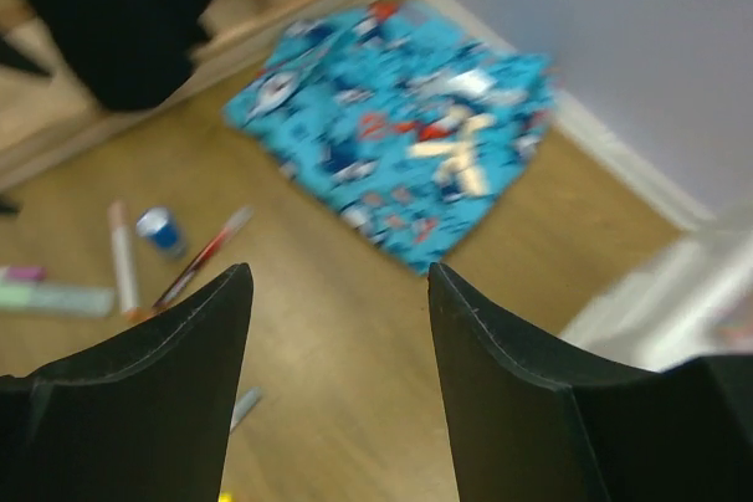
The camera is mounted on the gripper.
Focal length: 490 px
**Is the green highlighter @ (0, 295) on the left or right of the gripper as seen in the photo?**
left

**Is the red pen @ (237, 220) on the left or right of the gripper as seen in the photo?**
left

